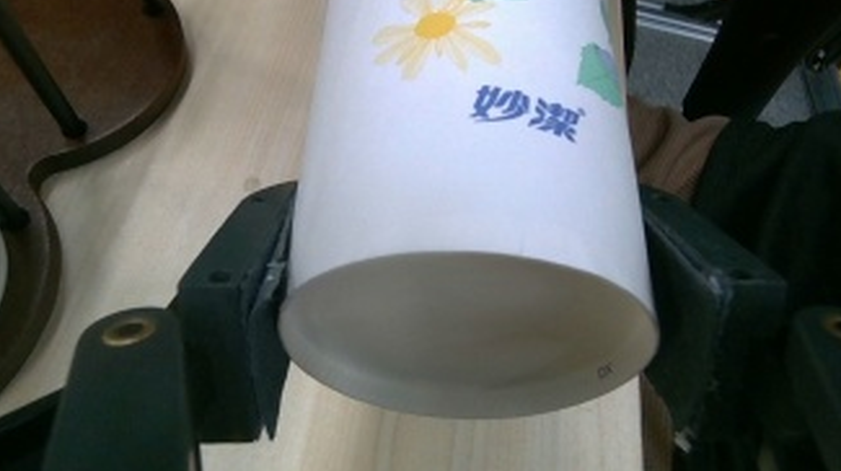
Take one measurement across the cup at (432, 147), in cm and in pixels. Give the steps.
True size ≈ 4.4 cm
Edge pixels: (306, 147), (630, 147)
Size in pixels = 630 - 306 = 324 px
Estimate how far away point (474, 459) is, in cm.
17.4
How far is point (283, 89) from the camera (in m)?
0.235
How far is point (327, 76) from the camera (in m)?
0.083
